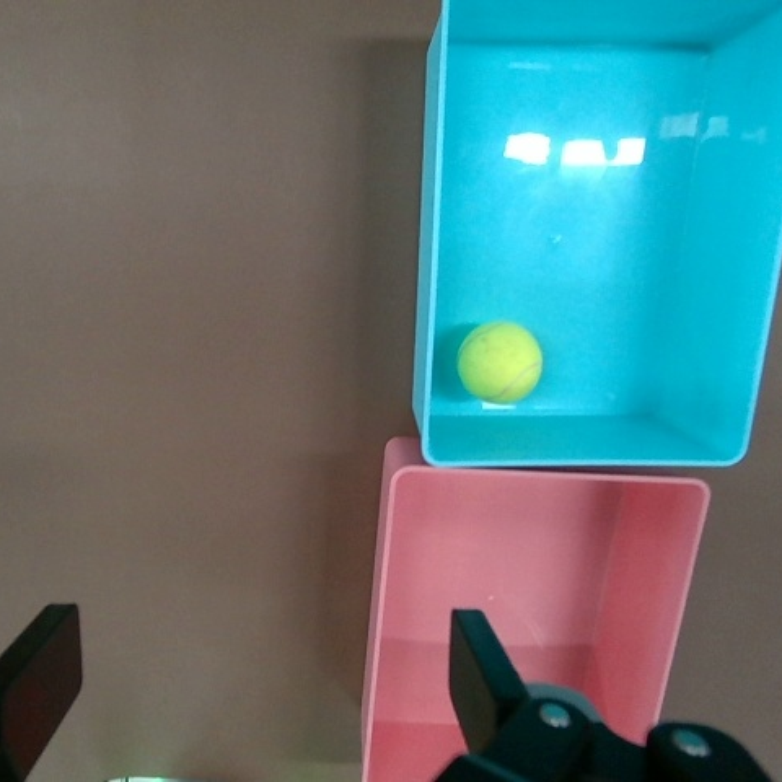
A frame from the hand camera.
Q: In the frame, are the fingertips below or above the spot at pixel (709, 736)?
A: Above.
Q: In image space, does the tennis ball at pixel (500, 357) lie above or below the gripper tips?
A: Above.
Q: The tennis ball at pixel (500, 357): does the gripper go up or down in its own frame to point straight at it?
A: Up.
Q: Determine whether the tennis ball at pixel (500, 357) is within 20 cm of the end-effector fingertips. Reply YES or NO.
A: NO.
